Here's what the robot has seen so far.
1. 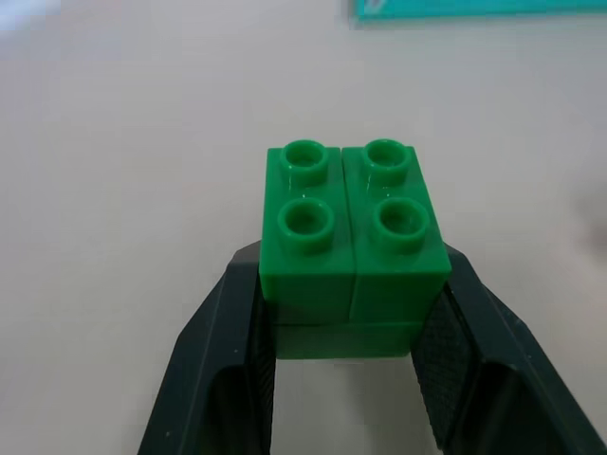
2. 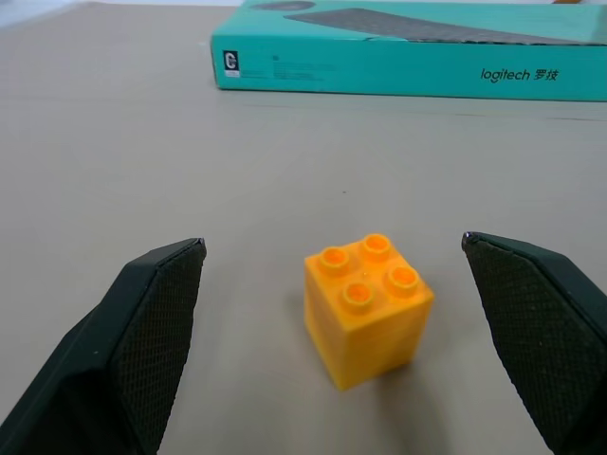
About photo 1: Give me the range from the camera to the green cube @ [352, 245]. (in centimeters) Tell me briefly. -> Roughly 6.9 cm.
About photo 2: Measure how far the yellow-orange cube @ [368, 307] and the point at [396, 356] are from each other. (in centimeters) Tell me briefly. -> Close to 2.9 cm.
